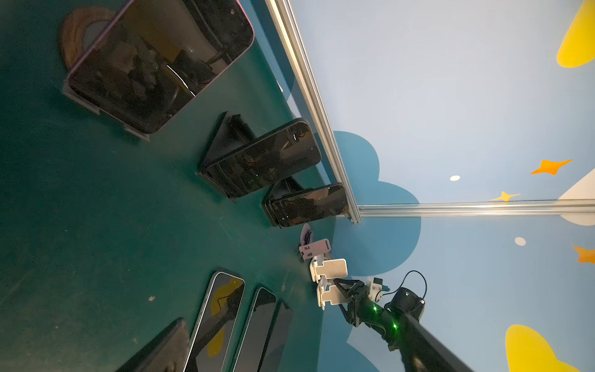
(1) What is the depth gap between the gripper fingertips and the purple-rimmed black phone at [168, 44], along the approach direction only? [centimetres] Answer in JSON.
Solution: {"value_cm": 12.3}
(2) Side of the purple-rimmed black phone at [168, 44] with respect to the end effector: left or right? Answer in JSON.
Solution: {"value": "left"}
